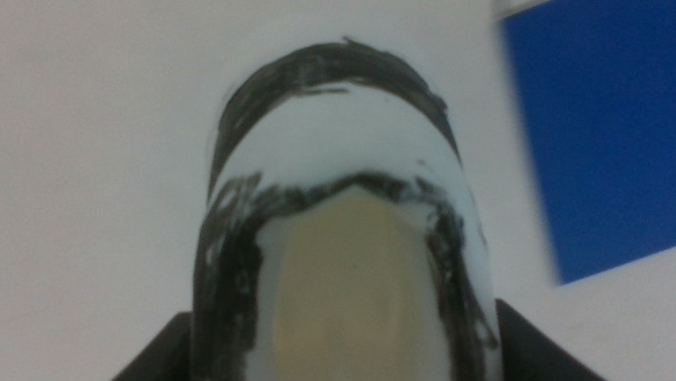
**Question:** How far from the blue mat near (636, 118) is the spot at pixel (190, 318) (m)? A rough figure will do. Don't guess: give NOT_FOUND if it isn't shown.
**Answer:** Approximately 0.16 m.

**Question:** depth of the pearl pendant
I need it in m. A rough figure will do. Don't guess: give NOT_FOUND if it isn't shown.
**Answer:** NOT_FOUND

